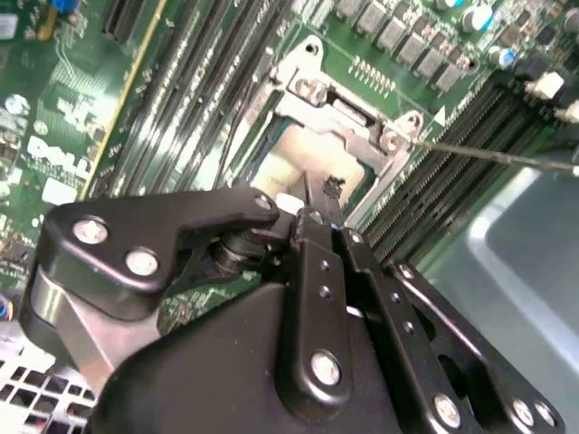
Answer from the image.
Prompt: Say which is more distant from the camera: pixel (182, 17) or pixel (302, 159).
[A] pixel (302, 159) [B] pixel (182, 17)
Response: A

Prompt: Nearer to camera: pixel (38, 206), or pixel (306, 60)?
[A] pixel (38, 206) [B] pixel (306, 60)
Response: B

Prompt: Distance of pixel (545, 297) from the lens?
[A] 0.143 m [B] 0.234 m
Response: A

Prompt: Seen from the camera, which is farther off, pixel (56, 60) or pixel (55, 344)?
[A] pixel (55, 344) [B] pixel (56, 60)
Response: B

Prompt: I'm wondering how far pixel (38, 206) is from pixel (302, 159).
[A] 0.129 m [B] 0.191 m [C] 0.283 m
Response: A

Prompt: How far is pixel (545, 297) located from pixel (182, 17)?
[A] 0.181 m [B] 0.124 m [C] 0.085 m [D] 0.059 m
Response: A

